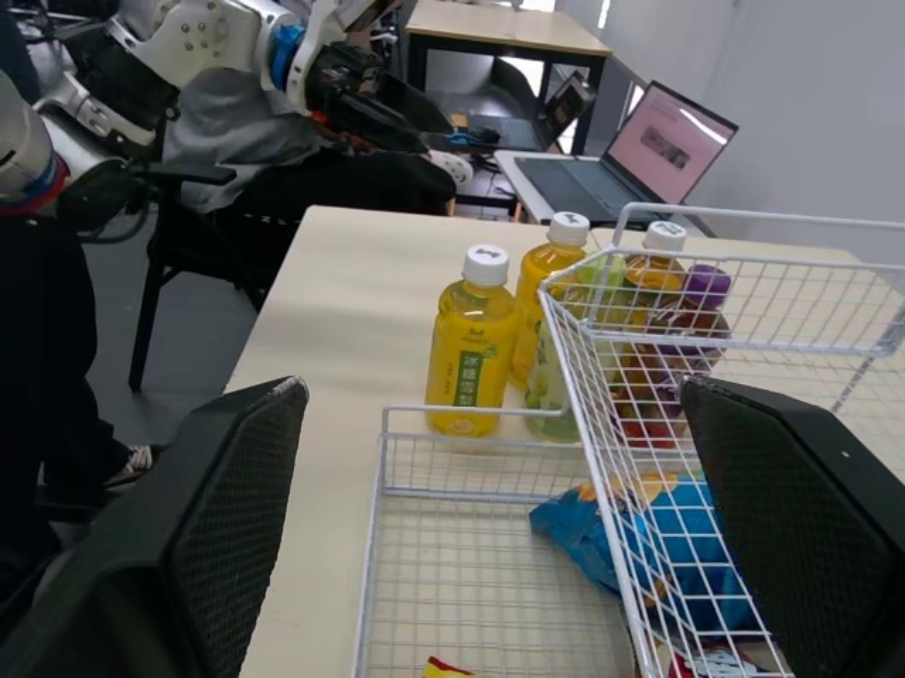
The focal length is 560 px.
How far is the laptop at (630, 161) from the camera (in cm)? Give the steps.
Real span ≈ 33.7 cm
Edge pixels: (551, 207), (715, 114)
Span in pixels = sqrt((715 - 551)^2 + (207 - 114)^2) = 189 px
Depth = focal length * real span / span in pixels = 560 * 33.7 / 189 = 99.9 cm
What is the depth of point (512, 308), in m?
0.37
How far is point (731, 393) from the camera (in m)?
0.09
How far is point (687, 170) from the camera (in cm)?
101.5
